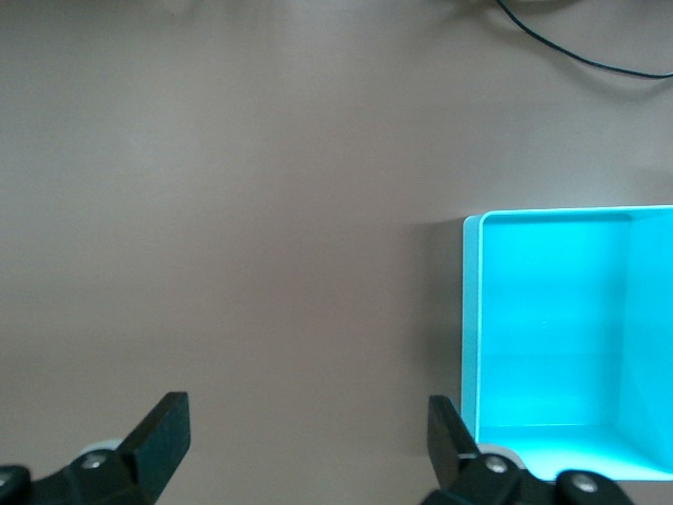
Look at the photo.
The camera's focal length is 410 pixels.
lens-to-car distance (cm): Car not visible
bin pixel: (469, 317)
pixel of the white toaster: Not found
